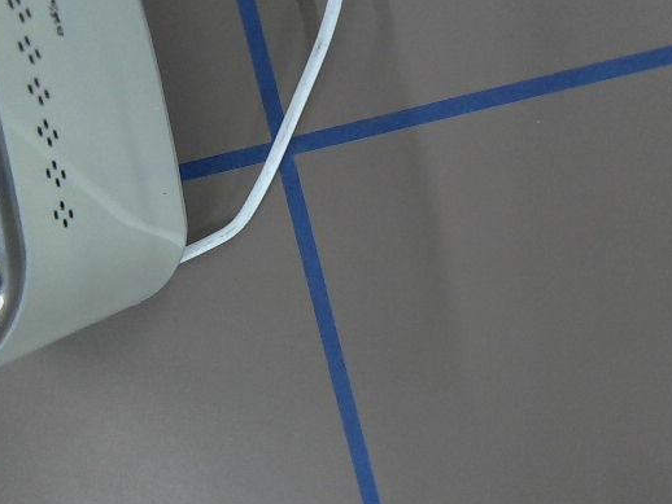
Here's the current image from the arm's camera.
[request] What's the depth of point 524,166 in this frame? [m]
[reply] 0.330 m
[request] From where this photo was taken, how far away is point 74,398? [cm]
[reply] 36.2 cm
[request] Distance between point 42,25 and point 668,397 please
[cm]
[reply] 35.6 cm
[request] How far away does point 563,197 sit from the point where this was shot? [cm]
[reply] 33.0 cm
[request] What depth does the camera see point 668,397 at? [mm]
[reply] 338 mm
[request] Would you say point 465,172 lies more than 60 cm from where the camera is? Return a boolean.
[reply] false
